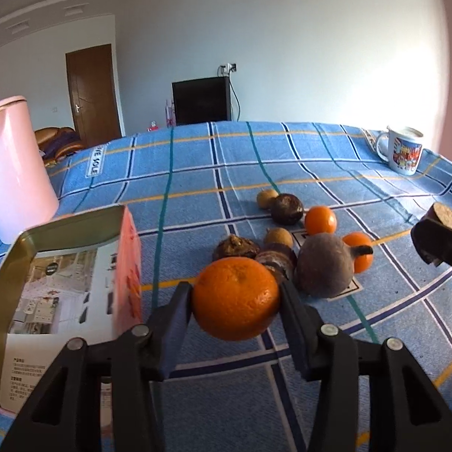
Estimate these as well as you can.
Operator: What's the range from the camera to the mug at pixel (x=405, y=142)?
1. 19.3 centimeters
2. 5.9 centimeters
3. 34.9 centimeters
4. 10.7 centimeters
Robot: 3
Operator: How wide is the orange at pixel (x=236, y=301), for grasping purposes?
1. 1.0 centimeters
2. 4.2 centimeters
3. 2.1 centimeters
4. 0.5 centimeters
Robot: 2
